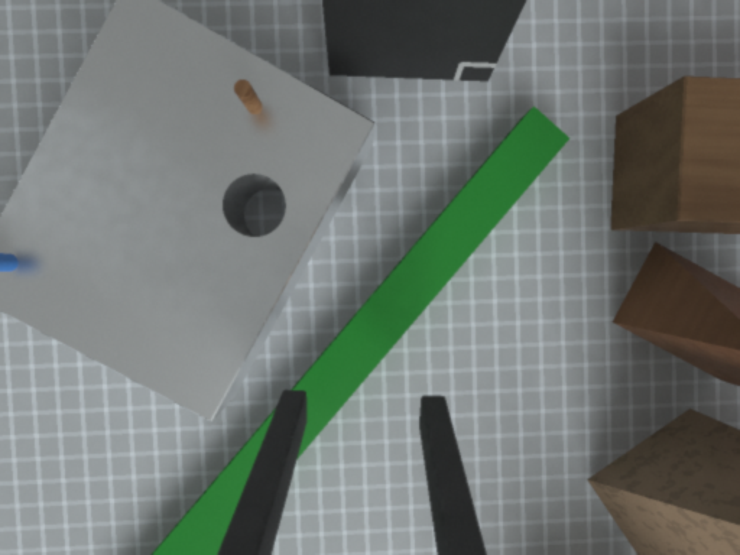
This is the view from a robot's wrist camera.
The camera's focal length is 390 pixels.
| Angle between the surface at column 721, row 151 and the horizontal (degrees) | 0 deg |
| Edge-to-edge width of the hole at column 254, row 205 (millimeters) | 18 millimetres |
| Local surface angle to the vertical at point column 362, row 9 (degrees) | 13 deg |
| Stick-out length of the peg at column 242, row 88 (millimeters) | 12 millimetres |
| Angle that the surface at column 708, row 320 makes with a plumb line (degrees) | 0 deg |
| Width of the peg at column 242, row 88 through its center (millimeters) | 5 millimetres |
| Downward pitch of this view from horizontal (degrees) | 88 deg |
